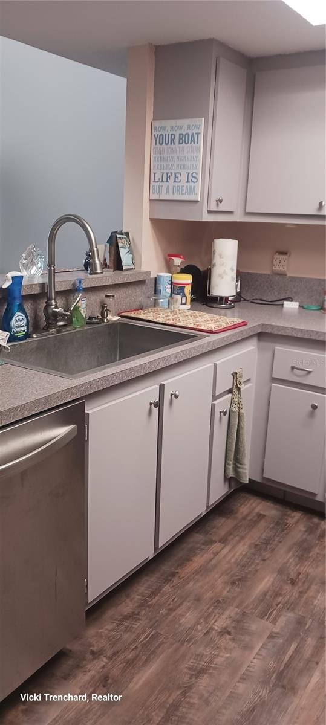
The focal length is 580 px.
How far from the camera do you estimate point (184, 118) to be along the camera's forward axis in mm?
2469

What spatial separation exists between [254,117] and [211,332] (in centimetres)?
110

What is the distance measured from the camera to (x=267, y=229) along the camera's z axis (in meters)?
3.04

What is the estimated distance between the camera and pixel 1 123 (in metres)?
4.10

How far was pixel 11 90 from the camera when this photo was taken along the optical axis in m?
4.05

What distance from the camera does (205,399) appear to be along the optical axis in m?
2.24

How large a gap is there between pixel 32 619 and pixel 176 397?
2.79 feet

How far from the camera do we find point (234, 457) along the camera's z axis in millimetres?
2541

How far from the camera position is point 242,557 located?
7.44 feet

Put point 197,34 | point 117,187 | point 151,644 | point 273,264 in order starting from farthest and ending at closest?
point 117,187 > point 273,264 > point 197,34 > point 151,644

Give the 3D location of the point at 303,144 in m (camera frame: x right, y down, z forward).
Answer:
(0.62, -0.96, 2.55)

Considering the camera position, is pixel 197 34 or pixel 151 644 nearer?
pixel 151 644

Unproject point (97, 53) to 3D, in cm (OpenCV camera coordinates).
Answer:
(-29, -137, 256)

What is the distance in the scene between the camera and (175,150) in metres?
2.52

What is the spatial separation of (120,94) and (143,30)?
1.91 m

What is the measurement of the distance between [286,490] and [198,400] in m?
0.80

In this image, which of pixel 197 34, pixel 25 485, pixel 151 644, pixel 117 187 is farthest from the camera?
pixel 117 187

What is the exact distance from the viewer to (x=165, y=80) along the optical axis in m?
2.49

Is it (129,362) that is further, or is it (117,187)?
(117,187)

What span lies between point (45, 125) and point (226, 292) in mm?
2184

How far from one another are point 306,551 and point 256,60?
2.14 meters

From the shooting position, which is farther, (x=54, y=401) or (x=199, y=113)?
(x=199, y=113)

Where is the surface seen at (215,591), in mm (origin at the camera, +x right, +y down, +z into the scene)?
(186, 819, 2066)
